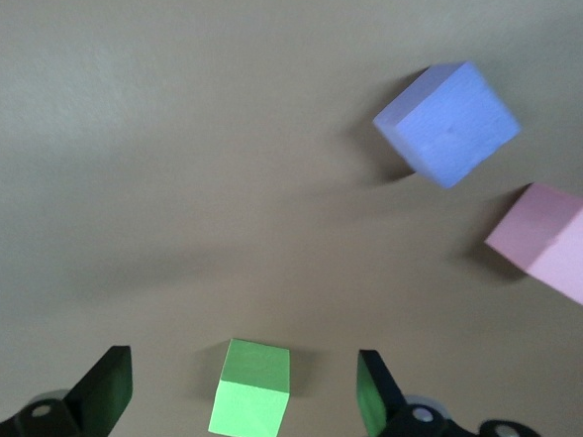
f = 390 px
Prompt: Relative to the gripper's current aim, how far over and up or down is the purple block at pixel (537, 236) (millimeters)? No need to be exact.
Response: 211 millimeters to the right and 42 millimeters up, then it's aligned.

Prompt: How far off are the gripper fingertips from the green block at pixel (253, 386) (millimeters)? No need to be exact.
Response: About 176 millimeters from the green block at pixel (253, 386).

Prompt: Going 66 millimeters along the direction the fingers point: short of the purple block at pixel (537, 236) still?
Response: yes

